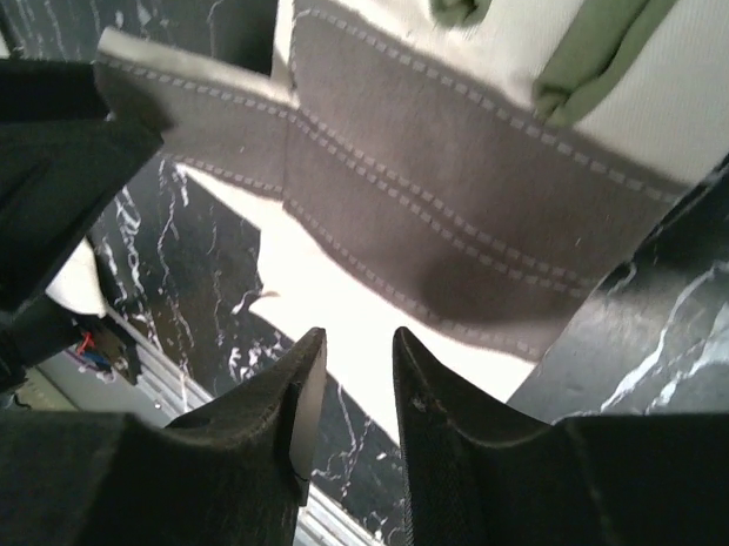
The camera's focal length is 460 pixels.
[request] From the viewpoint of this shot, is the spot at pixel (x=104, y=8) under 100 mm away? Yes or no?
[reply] no
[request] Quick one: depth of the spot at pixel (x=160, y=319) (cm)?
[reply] 35.4
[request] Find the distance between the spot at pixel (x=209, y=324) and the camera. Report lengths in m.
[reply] 0.306
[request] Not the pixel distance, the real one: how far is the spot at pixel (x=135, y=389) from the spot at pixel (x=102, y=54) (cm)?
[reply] 40.5
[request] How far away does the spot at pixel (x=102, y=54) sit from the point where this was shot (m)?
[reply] 0.151
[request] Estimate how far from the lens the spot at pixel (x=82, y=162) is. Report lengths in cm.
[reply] 15.2
